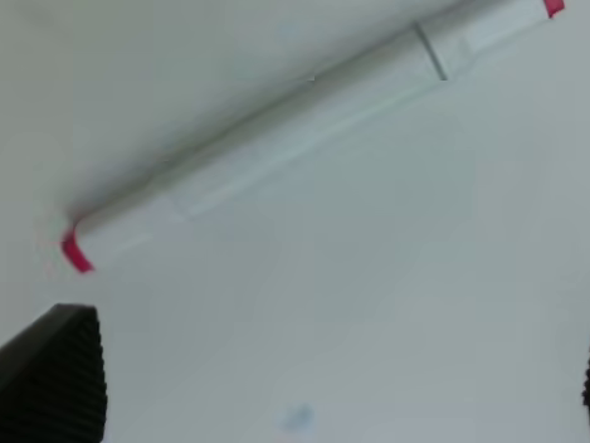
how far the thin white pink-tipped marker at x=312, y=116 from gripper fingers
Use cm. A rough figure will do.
11

